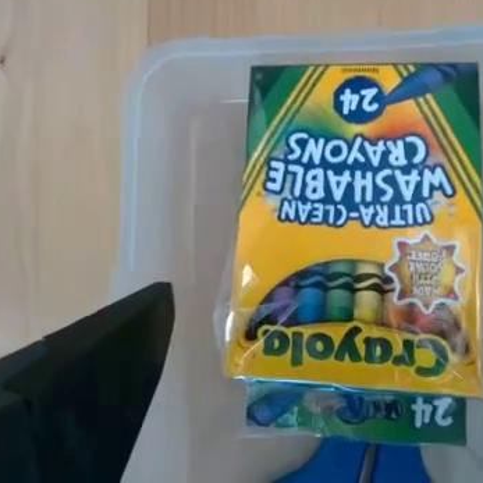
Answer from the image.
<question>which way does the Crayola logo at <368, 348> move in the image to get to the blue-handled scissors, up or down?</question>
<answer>down</answer>
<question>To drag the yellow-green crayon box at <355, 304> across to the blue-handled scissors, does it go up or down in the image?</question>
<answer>down</answer>
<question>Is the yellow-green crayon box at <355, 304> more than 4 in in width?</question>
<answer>nope</answer>
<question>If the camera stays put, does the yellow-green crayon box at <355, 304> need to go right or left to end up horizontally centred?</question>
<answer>left</answer>
